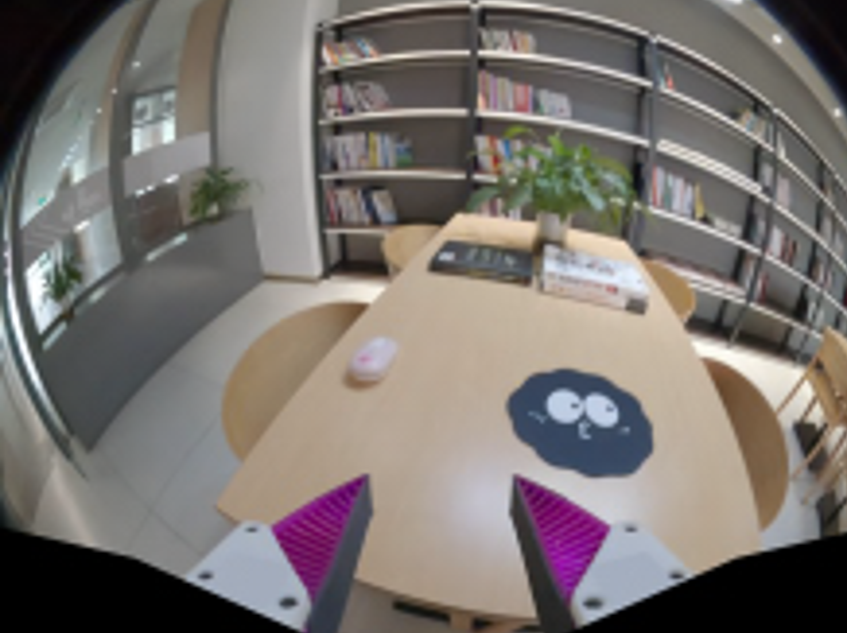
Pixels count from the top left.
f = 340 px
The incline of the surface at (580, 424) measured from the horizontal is 0°.
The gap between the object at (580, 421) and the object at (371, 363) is 0.184 meters.
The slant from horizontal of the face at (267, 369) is 59°.
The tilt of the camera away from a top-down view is 59°.
